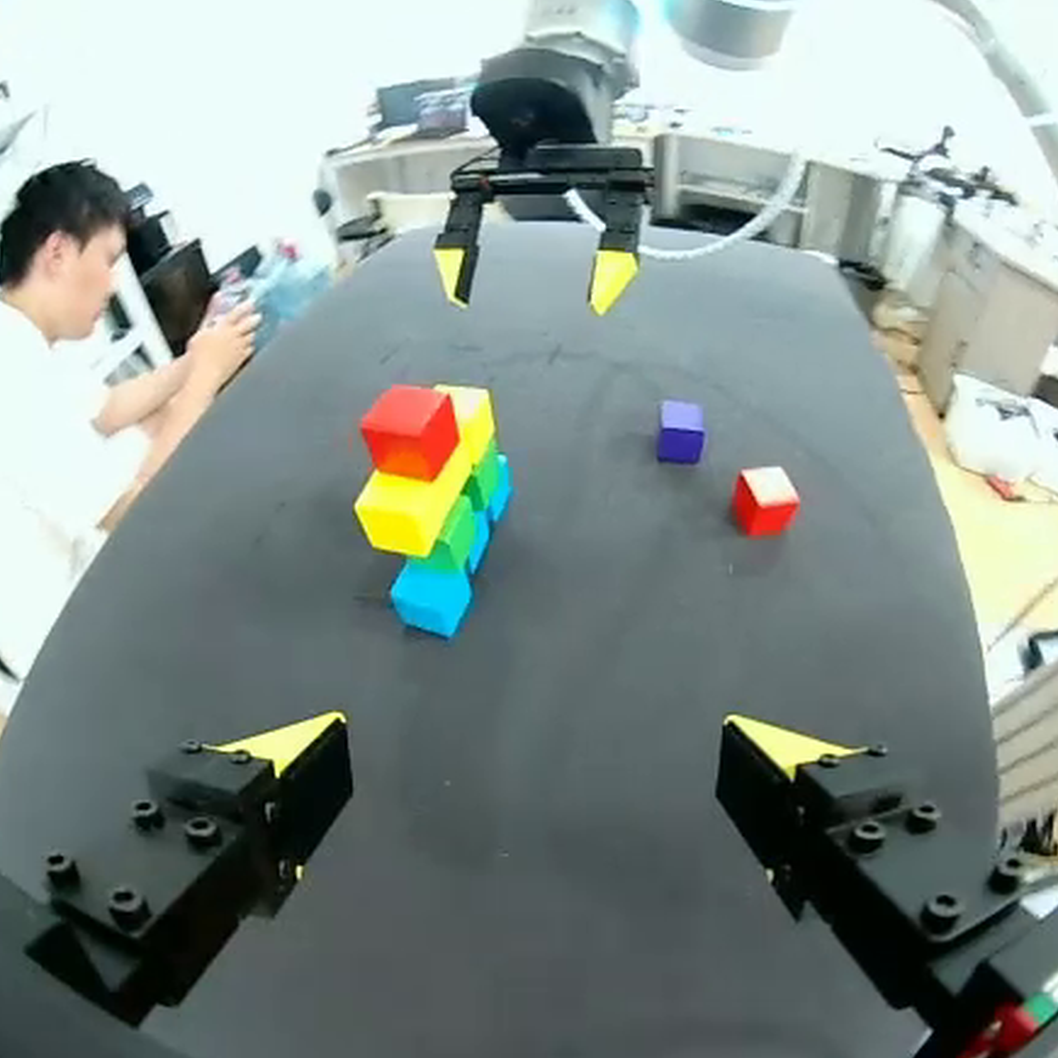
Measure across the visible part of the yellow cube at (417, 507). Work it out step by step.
Real span ≈ 4.8 cm
Edge pixels: (363, 526), (460, 494)
Span in the image = sqrt((460 - 363)^2 + (526 - 494)^2) = 102 px
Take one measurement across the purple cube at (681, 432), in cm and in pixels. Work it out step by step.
Real span ≈ 4.2 cm
Edge pixels: (678, 463), (684, 402)
Span in the image = sqrt((684 - 678)^2 + (463 - 402)^2) = 61 px
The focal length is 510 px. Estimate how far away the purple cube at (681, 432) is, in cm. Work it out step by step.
Distance from the camera = focal length * real span / span in the image = 510 * 4.2 / 61 = 35.1 cm
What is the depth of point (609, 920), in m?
0.175
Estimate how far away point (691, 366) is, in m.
0.419
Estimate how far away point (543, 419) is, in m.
0.382
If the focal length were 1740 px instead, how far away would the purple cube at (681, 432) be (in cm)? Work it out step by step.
Distance from the camera = focal length * real span / span in the image = 1740 * 4.2 / 61 = 119.8 cm
